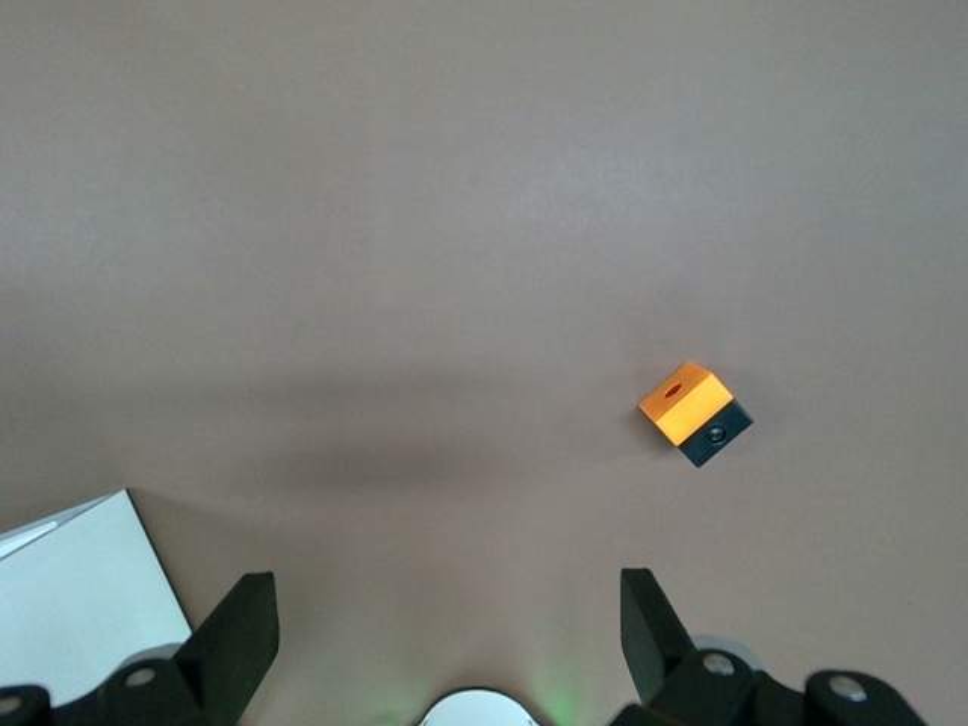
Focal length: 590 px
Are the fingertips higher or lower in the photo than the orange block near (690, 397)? lower
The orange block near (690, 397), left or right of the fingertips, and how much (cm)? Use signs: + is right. 20.9
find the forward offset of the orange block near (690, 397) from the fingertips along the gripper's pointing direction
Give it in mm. 395
